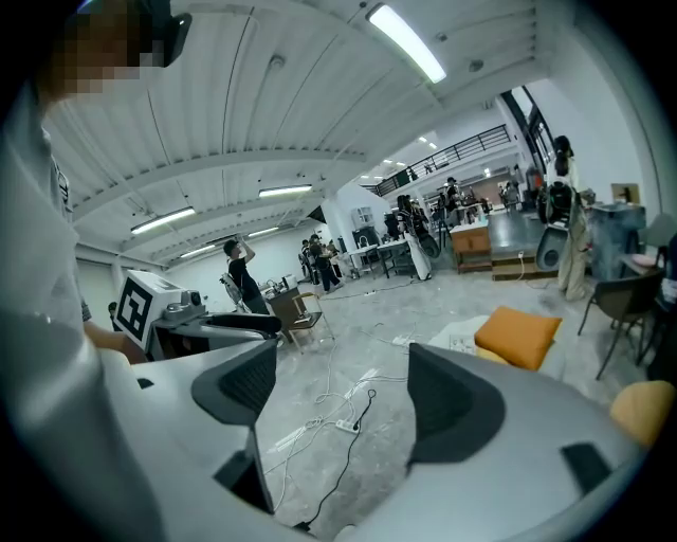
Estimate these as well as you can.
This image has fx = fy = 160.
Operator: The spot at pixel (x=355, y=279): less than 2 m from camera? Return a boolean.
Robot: False
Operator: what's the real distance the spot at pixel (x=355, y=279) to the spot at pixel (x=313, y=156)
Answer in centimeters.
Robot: 311.3 cm
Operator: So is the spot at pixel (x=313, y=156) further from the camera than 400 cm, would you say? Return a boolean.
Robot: False
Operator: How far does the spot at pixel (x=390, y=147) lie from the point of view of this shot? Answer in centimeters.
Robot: 255.4 cm
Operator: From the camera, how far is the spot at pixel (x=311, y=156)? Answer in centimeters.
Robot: 233.6 cm
